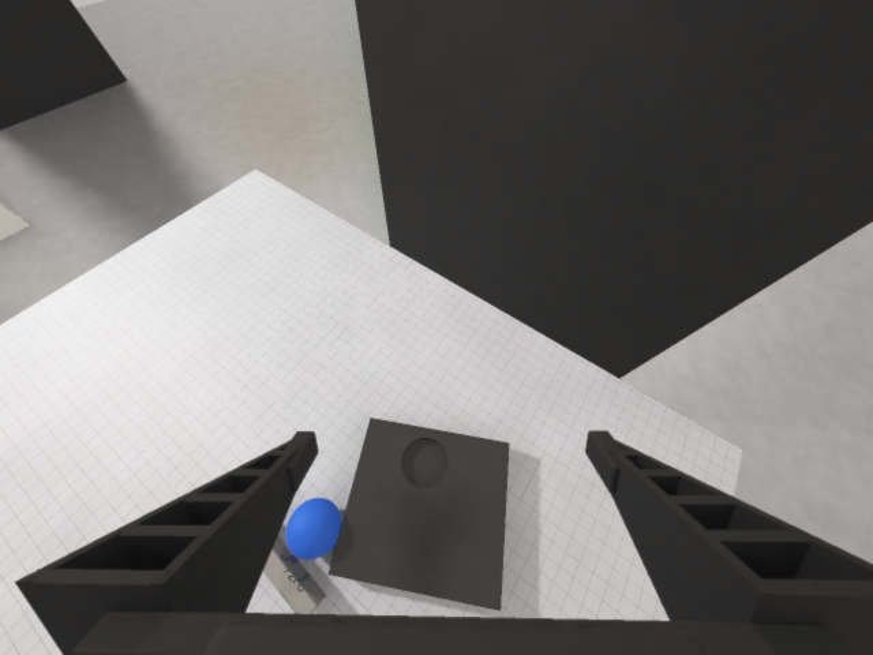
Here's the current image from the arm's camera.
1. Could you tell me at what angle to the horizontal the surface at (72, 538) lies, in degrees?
0
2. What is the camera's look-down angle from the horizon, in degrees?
61
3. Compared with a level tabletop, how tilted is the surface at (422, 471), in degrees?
0
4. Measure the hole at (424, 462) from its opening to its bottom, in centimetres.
0.7
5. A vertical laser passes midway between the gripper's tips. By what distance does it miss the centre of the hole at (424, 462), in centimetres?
1.6
